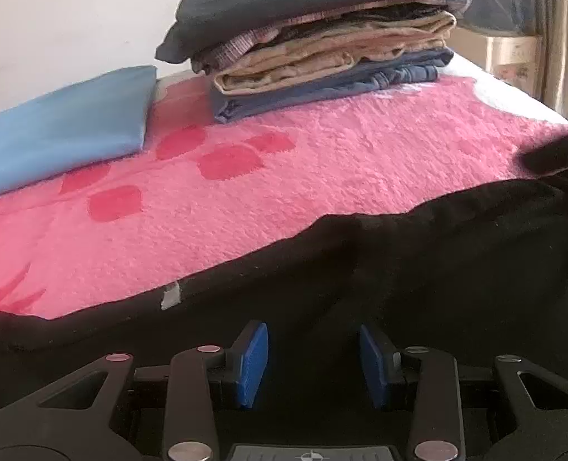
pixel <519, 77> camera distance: 111.7 cm.
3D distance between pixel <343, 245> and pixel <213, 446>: 14.1 cm.
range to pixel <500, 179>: 22.4 cm.
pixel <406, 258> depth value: 18.0 cm.
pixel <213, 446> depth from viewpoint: 6.4 cm.
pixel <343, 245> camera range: 19.6 cm.
